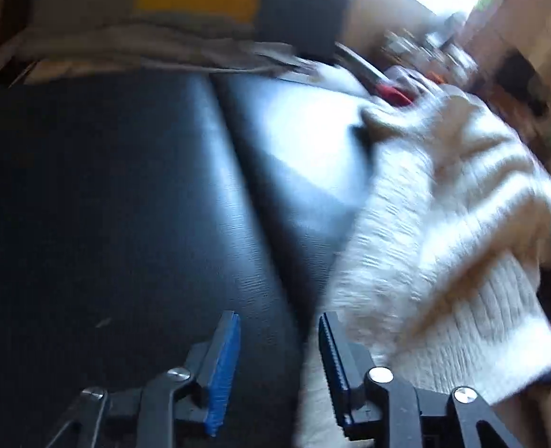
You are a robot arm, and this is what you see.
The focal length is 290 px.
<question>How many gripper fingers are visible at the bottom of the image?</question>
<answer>Two gripper fingers.</answer>
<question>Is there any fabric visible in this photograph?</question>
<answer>Yes, a crumpled, light-coloured cloth is visible on the right side.</answer>
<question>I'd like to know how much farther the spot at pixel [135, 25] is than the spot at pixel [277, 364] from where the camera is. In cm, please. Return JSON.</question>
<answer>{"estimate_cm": 41.5}</answer>
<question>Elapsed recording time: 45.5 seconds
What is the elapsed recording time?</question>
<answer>45.5 seconds.</answer>
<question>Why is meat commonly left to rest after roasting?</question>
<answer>Resting allows the juices to redistribute, so that less liquid is lost when the meat is carved.</answer>
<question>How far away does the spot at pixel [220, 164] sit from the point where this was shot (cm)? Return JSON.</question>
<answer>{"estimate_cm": 27.9}</answer>
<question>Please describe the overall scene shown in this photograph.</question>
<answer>A smooth, dark surface with a leather-like sheen fills much of the view, and a rumpled pale cloth lies along the right side. Two dark gripper fingers with metal screws extend upward from the bottom edge. The background is blurred, with further fabric-like shapes near the top.</answer>
